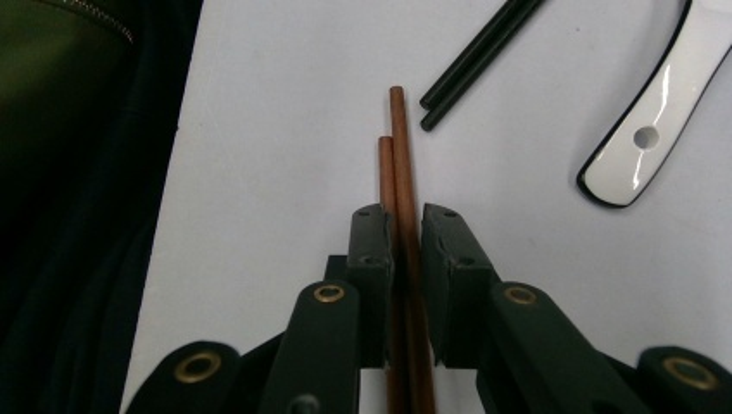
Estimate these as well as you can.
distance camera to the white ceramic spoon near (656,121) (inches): 4
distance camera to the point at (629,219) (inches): 4
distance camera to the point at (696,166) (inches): 4
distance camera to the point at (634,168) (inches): 4
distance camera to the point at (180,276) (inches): 4
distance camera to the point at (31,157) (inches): 6
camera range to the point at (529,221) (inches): 4
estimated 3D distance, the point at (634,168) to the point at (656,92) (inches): 1
